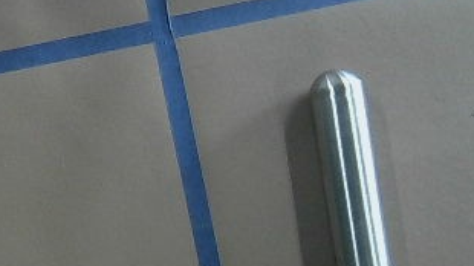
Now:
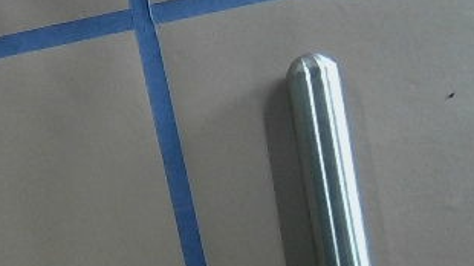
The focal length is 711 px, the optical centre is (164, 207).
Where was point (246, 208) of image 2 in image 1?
[266, 227]
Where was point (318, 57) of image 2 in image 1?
[342, 73]
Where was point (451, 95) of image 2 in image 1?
out of view
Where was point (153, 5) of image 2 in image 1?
[173, 17]
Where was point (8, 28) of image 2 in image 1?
[24, 40]
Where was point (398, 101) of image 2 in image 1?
[422, 119]
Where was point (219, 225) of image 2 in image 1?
[238, 244]
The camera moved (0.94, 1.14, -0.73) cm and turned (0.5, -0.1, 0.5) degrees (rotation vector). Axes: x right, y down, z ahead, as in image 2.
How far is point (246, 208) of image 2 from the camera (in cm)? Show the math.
Match in image 1: (266, 227)
Lens distortion: small
Without the rotation = (266, 227) rotated by (-0.5, 0.1, -0.5) degrees = (267, 232)
Disparity in y = 232 − 208 = 24 px
Pixels from centre = 232 − 207 = 25 px
Depth = (focal length × move down − pixels from centre × move ahead) ÷ disparity = (711 × 1.14 − 25 × (-0.73)) ÷ 24 = (810.54 − (-18.25)) ÷ 24 = 828.79 ÷ 24 = 34.5 cm
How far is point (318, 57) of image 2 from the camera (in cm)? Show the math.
Match in image 1: (342, 73)
Lens distortion: small
Without the rotation = (342, 73) rotated by (-0.5, 0.1, -0.5) degrees = (342, 78)
Disparity in x = 342 − 318 = 24 px
Pixels from centre = 342 − 164 = 178 px
Depth = (focal length × move right − pixels from centre × move ahead) ÷ disparity = (711 × 0.94 − 178 × (-0.73)) ÷ 24 = (668.34 − (-129.94)) ÷ 24 = 798.28 ÷ 24 = 33.3 cm
